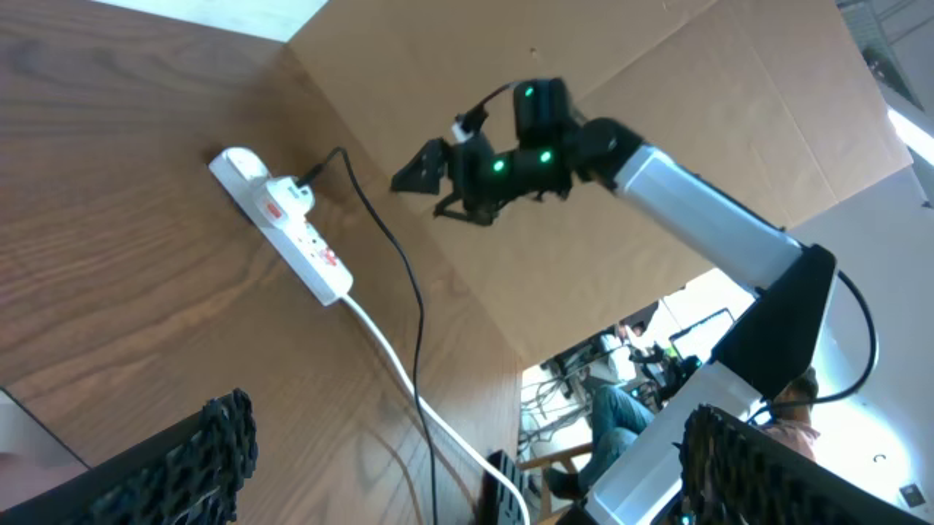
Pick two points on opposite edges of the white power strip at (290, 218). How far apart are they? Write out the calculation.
Actual span ≈ 20.8 cm
Opposite edges: (230, 147), (349, 289)
Span in the image = √((349 - 230)² + (289 - 147)²) = 185 px
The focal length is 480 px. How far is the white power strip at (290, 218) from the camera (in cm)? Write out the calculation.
Depth = focal length · actual span / span in the image = 480 · 20.8 / 185 = 54.0 cm
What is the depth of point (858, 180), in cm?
80.7
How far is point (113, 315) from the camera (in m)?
0.342
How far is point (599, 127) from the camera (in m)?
0.502
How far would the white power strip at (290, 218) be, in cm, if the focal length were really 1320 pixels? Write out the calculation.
Depth = focal length · actual span / span in the image = 1320 · 20.8 / 185 = 148.4 cm
